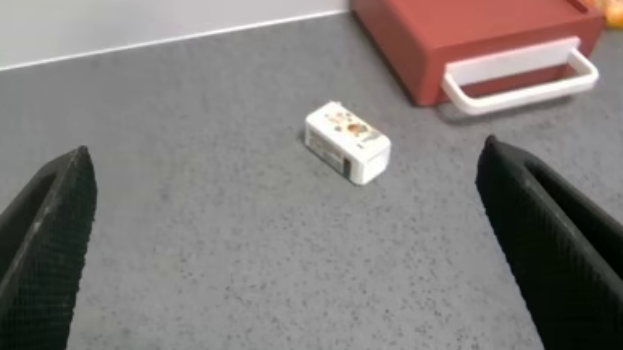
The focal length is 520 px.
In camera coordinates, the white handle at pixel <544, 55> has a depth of 21.2 in.
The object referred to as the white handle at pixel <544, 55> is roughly 6.1 in long.
